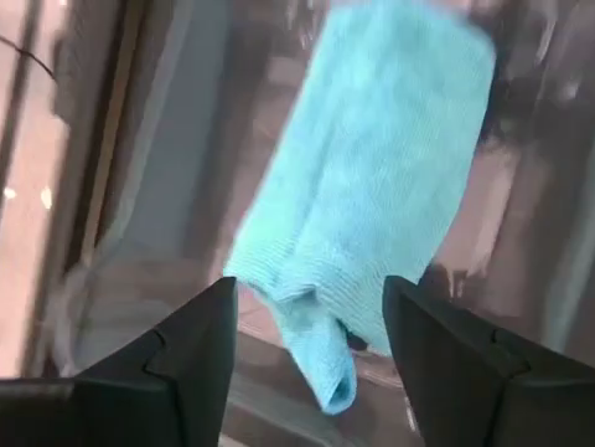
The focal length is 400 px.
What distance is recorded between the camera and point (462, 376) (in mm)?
71

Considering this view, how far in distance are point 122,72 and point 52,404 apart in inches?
11.37

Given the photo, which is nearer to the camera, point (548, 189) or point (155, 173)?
point (548, 189)

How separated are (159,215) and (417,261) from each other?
0.168m

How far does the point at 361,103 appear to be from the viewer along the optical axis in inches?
7.25

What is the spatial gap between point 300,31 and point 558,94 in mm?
146

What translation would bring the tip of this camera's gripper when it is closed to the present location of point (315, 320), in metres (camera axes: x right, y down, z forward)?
(0.003, 0.021, 0.061)

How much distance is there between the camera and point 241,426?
0.781 ft

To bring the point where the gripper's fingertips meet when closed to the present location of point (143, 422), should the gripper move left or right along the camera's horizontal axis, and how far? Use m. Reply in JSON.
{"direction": "left", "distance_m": 0.023}

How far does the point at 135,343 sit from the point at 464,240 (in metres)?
0.189

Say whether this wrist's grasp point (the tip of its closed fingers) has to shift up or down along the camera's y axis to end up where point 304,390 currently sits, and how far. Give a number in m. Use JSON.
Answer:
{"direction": "down", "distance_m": 0.076}

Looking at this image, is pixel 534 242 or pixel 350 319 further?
pixel 534 242

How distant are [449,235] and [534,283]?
4.7cm

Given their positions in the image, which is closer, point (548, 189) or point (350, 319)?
point (350, 319)

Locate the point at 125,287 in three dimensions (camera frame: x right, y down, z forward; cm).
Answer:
(-11.6, 4.3, 26.5)

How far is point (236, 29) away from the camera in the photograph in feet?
0.851

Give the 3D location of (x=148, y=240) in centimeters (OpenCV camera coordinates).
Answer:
(-10.0, 1.1, 26.3)

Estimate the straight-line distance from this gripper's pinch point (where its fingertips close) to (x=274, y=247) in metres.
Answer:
0.071

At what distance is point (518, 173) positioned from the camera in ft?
0.699

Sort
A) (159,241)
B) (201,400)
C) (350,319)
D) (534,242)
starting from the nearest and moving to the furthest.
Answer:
(201,400) < (350,319) < (534,242) < (159,241)

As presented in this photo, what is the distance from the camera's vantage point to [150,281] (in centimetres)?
26.1

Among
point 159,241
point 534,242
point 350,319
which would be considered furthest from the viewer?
point 159,241

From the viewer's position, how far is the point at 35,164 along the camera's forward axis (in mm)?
287

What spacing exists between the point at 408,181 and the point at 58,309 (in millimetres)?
244

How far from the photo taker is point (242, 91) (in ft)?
0.837

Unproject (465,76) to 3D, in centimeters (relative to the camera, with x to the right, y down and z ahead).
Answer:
(7.7, -6.7, 18.8)

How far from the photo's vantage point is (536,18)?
21.6 cm
